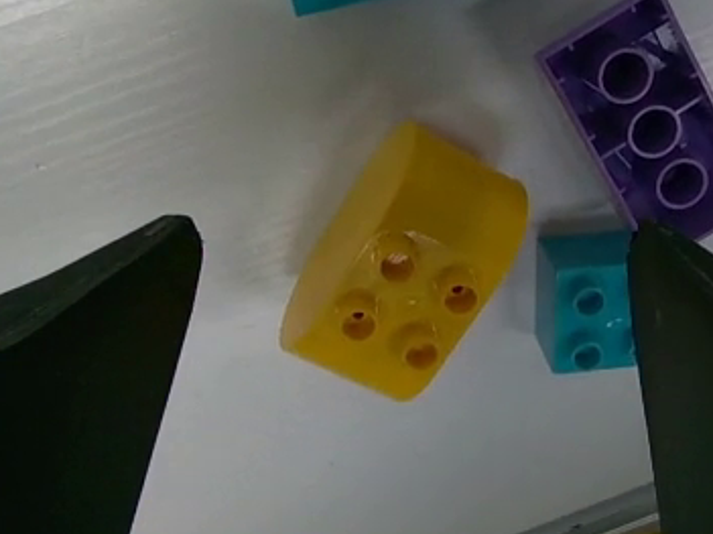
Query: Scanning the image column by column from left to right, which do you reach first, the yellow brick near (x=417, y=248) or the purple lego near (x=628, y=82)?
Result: the yellow brick
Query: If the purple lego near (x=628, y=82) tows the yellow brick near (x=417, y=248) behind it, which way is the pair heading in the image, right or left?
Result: right
